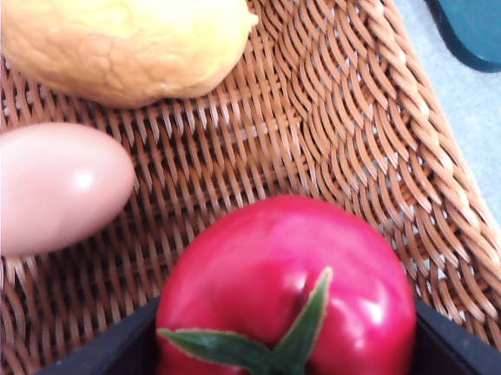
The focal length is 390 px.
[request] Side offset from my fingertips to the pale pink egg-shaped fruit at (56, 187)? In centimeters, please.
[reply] Left 7.6 centimetres.
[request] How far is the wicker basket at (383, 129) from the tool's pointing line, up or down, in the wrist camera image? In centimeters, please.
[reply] Up 4.7 centimetres.
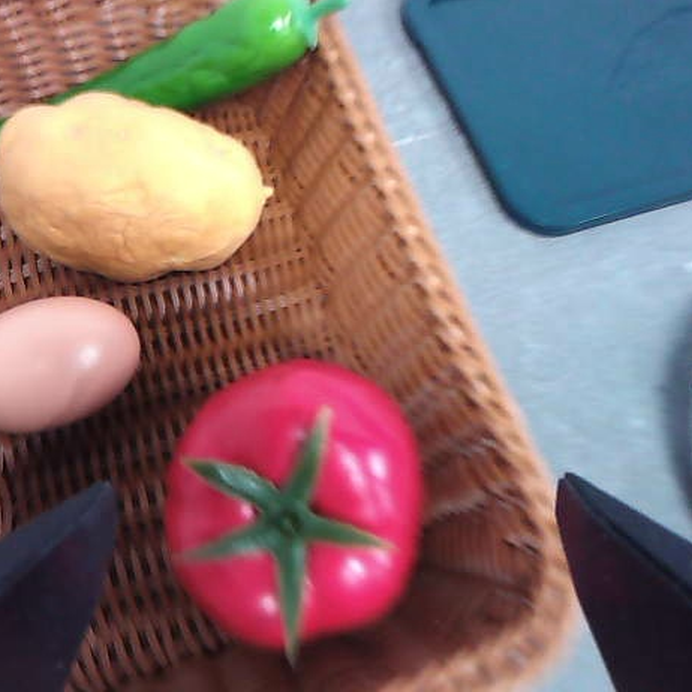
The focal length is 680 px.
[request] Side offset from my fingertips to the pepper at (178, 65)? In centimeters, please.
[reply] Left 6.5 centimetres.
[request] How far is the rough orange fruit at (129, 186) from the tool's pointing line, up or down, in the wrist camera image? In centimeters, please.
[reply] Up 3.7 centimetres.
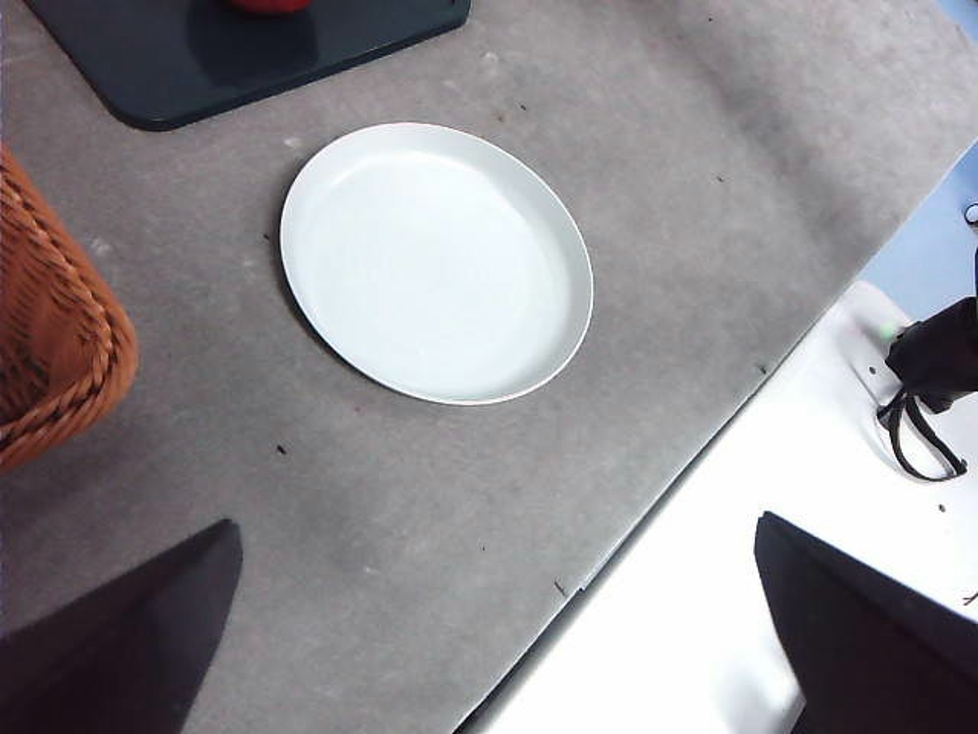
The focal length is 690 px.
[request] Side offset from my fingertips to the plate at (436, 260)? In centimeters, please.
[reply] Left 4.0 centimetres.
